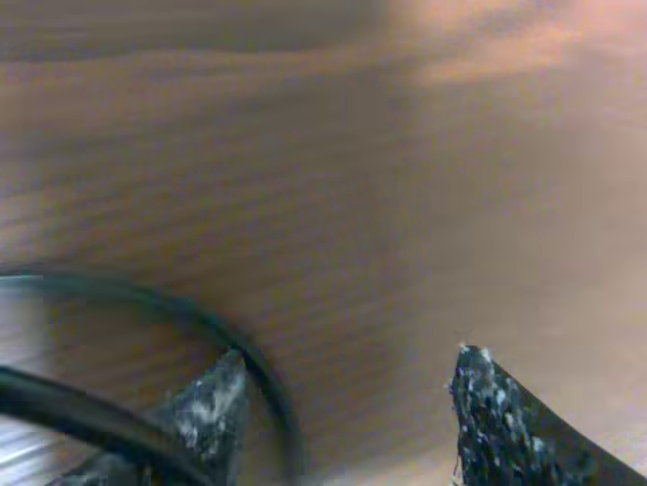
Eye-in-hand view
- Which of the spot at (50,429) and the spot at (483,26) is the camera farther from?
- The spot at (483,26).
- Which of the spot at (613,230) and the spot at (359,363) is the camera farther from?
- The spot at (613,230).
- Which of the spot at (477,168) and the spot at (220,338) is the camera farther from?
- The spot at (477,168).
